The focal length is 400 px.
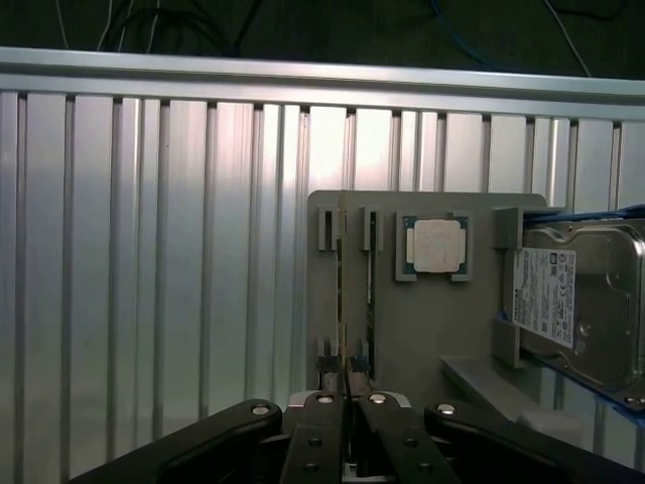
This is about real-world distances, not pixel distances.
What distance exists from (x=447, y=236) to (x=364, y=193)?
0.08m

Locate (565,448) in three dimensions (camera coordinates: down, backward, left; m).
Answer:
(0.043, -0.083, -0.052)

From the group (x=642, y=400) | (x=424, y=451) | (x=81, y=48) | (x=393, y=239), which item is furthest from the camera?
(x=81, y=48)

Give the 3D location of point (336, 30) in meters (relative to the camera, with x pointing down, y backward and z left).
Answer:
(-0.654, -1.192, -0.044)

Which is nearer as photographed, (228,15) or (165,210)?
(165,210)

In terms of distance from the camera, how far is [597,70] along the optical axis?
48.37 inches

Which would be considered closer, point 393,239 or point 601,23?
point 393,239

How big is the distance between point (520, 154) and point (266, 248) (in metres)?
0.24

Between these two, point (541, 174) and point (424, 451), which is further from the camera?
point (541, 174)

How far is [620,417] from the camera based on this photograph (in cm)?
36.0

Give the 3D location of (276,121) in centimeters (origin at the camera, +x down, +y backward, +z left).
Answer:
(-10.8, -34.2, 3.9)

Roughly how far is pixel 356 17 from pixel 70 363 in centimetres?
121.3

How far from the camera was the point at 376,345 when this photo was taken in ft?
1.10

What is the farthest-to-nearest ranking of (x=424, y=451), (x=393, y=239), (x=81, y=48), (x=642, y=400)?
(x=81, y=48) → (x=393, y=239) → (x=642, y=400) → (x=424, y=451)

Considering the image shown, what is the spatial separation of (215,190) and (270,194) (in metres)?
0.05

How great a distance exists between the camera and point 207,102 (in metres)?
0.34

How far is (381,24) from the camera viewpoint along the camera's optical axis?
119.8 cm

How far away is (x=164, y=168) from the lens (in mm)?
342

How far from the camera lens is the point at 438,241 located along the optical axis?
1.068 feet

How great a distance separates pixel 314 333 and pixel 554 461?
0.867 feet

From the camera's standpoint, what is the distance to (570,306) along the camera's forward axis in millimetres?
249

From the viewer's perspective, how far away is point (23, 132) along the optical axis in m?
0.34

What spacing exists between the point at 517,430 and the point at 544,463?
1.2 centimetres
